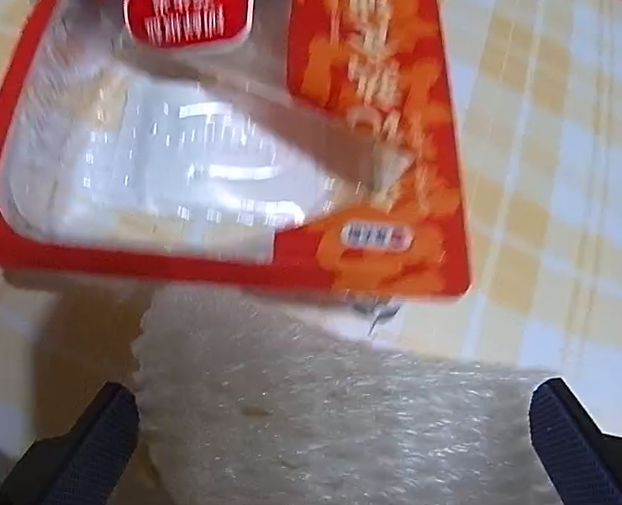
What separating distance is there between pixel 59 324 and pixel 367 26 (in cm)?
14.4

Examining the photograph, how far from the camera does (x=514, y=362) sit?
0.184m

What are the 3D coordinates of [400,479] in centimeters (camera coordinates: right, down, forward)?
(2.2, 5.7, 12.0)

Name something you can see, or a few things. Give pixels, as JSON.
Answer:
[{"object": "white foam net sleeve", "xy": [341, 439]}]

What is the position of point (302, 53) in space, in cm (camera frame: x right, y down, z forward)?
(-0.3, -6.2, 15.4)

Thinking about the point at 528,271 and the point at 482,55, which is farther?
the point at 482,55

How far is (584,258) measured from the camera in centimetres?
20.2

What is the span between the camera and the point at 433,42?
0.163m

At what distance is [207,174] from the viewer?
18.4cm

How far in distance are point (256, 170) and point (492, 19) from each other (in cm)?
15.5

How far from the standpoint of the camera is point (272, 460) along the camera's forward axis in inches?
4.90

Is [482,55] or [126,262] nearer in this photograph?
[126,262]

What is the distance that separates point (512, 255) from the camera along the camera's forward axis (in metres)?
0.198

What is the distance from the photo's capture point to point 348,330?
17.8cm

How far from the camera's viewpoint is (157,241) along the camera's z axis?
17.4cm

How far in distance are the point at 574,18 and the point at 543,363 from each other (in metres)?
0.205

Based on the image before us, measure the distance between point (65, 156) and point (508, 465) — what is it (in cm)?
17.9

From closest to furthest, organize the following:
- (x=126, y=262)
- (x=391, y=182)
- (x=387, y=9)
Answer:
(x=126, y=262)
(x=391, y=182)
(x=387, y=9)
